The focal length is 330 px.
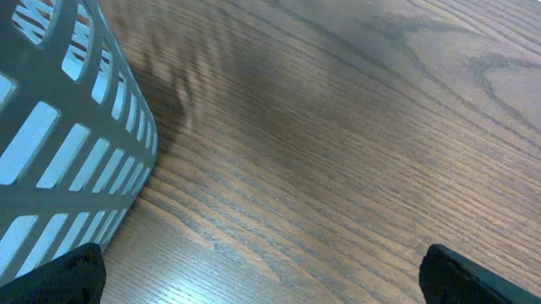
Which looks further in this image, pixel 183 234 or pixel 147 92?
pixel 147 92

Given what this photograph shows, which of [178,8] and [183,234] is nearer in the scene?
[183,234]

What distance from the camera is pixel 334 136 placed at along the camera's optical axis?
0.295 meters

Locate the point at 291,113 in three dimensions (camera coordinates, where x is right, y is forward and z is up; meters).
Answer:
(0.018, 0.297, 0.034)

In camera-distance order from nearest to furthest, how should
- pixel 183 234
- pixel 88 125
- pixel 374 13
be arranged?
pixel 88 125, pixel 183 234, pixel 374 13

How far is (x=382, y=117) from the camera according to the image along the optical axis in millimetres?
301

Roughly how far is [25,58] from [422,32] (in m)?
0.332

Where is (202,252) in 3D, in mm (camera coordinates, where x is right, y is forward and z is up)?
(-55, 269, -82)

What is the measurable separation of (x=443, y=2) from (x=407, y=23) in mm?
46

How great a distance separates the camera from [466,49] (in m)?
0.319

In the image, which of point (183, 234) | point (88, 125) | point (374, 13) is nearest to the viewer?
point (88, 125)

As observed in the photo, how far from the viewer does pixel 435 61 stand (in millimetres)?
315

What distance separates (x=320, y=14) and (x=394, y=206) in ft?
0.627

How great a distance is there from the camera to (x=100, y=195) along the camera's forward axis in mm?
162

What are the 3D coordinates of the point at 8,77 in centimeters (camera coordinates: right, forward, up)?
(-6.1, 7.5, 1.7)

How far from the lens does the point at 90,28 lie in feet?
0.346

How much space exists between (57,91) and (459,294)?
0.119m

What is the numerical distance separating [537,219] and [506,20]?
0.192m

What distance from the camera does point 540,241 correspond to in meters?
0.287

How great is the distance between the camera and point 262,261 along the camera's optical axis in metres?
0.270

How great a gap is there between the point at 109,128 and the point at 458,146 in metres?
0.287

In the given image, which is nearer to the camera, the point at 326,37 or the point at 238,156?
the point at 238,156

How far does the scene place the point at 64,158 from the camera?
0.374 feet
